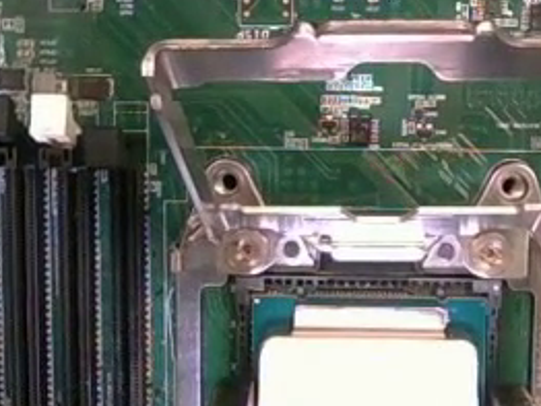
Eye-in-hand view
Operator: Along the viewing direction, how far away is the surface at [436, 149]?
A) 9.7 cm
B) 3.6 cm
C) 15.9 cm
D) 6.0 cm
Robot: C) 15.9 cm
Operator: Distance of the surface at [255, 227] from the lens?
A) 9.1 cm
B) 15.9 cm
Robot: B) 15.9 cm
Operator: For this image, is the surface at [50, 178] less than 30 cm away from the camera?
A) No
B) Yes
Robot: B) Yes
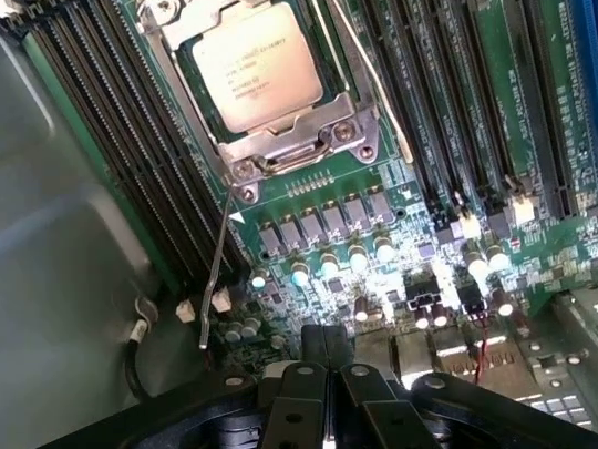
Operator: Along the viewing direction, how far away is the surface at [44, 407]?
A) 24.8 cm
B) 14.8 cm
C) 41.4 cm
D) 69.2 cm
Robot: B) 14.8 cm
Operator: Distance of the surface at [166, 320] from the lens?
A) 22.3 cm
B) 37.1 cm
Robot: A) 22.3 cm
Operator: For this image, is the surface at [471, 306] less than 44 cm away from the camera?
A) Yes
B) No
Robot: A) Yes
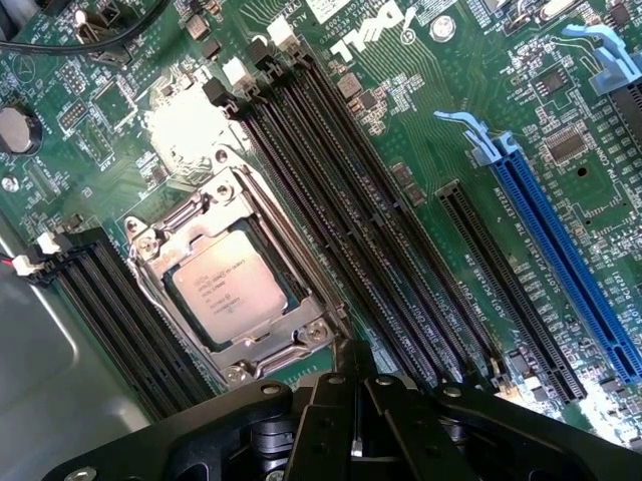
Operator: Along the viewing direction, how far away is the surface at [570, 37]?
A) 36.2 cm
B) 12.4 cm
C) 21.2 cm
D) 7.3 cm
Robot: B) 12.4 cm
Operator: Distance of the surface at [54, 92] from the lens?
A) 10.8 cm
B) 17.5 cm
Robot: B) 17.5 cm
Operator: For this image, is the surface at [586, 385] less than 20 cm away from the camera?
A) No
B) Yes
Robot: B) Yes
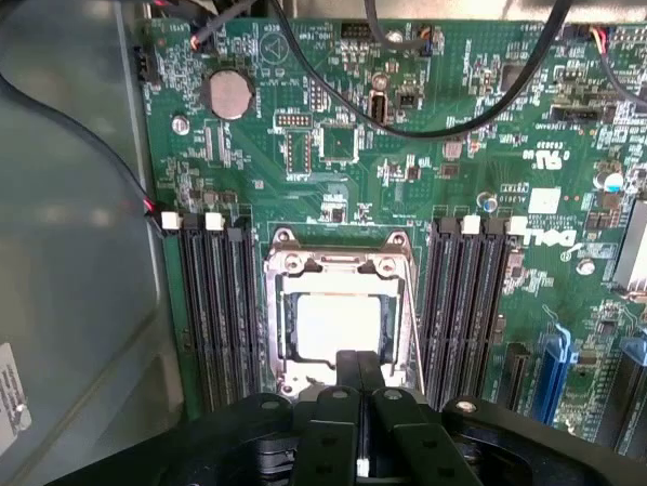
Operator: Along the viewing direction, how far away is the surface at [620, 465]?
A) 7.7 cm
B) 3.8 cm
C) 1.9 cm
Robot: A) 7.7 cm
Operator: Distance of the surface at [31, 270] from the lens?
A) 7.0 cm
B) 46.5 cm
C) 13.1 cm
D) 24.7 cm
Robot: C) 13.1 cm
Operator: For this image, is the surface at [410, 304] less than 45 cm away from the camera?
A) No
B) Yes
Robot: B) Yes
